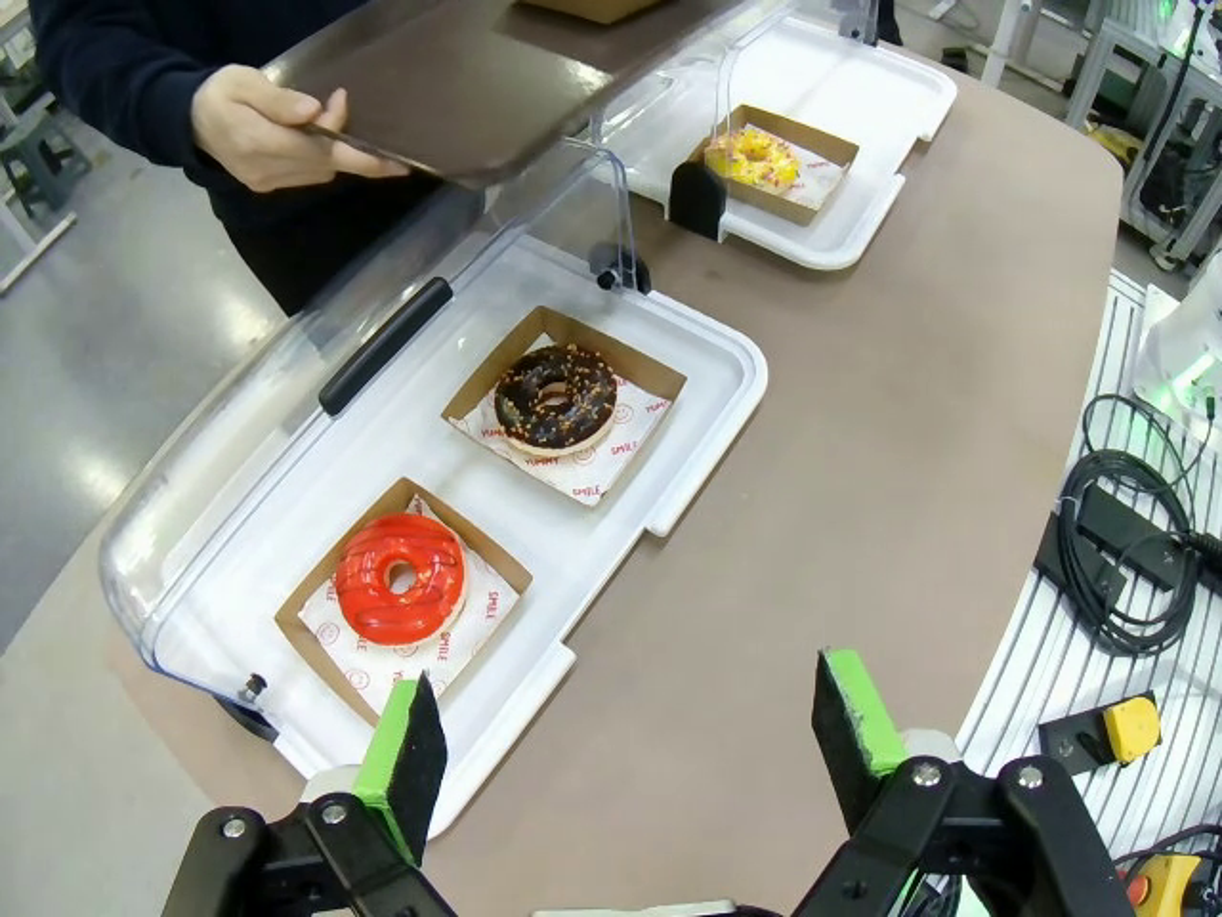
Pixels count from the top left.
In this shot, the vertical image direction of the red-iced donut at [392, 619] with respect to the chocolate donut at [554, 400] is down.
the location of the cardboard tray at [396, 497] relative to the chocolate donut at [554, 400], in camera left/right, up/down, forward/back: 0.113 meters left, 0.072 meters down and 0.032 meters back
